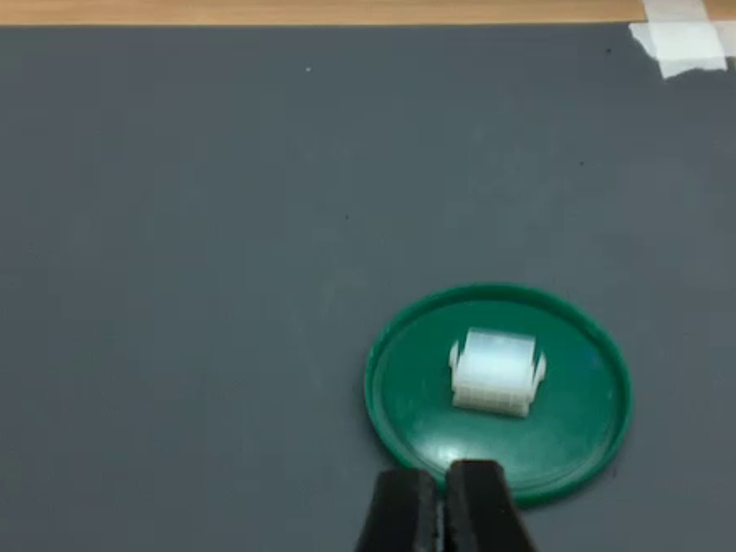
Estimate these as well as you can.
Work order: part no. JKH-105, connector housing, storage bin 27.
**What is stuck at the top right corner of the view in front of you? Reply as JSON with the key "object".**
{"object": "white tape"}

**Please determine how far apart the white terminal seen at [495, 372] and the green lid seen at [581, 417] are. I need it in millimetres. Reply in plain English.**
The white terminal seen at [495, 372] and the green lid seen at [581, 417] sit about 32 millimetres from each other.

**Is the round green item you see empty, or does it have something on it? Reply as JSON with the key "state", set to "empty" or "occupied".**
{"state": "occupied"}

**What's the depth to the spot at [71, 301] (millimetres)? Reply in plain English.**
The spot at [71, 301] appears at a camera distance of 381 millimetres.

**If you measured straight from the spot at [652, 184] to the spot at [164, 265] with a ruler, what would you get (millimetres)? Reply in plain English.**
The spot at [164, 265] lies at a distance from the spot at [652, 184] of about 196 millimetres.

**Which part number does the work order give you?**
JKH-105

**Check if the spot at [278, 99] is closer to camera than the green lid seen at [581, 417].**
no

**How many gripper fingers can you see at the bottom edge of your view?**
There are two gripper fingers in view.

